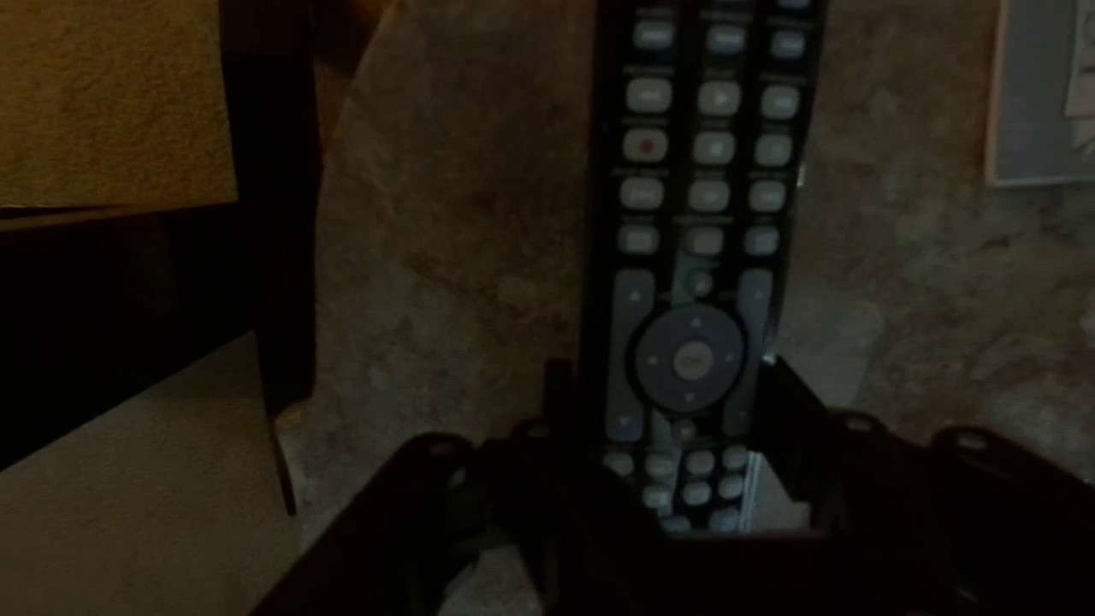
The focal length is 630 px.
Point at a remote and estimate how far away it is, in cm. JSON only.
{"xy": [705, 71], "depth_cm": 12.5}
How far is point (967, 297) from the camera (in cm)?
20.4
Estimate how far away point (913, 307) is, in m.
0.205
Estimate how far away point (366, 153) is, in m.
0.190
